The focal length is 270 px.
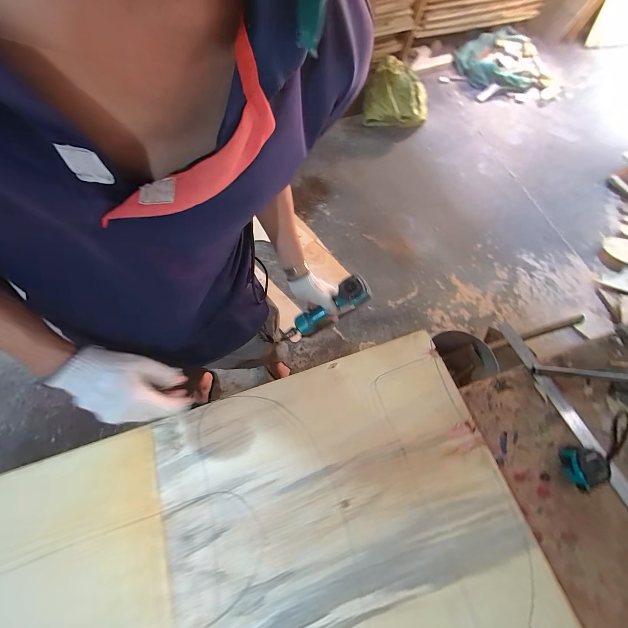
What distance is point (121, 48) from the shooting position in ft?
0.45

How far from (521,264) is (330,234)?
3.370 ft

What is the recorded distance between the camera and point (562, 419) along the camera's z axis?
510mm

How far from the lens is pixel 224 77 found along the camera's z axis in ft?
0.54

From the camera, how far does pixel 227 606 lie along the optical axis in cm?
40.6

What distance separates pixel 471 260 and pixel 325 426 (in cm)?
139.4

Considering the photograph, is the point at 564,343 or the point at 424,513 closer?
the point at 424,513

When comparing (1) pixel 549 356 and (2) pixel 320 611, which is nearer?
(2) pixel 320 611

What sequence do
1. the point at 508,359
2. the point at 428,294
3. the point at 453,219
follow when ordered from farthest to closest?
the point at 453,219, the point at 428,294, the point at 508,359

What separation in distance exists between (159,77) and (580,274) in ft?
5.97

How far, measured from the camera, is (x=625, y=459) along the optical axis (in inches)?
18.92

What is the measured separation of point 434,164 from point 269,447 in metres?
1.95

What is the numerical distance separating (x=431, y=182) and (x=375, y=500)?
1837 mm

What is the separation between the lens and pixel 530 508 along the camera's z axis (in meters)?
0.46

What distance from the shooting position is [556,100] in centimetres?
189.7

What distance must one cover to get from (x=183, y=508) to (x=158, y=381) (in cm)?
24.5

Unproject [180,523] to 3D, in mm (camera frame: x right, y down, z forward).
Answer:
(-219, 344, 446)

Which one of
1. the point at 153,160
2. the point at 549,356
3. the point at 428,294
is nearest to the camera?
the point at 153,160

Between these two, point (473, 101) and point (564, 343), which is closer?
point (564, 343)

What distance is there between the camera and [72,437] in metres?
1.17

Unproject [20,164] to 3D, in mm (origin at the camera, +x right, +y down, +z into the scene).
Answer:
(-163, -83, 151)

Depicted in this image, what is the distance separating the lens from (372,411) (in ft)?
1.68

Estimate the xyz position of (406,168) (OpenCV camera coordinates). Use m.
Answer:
(0.600, -0.946, 1.774)
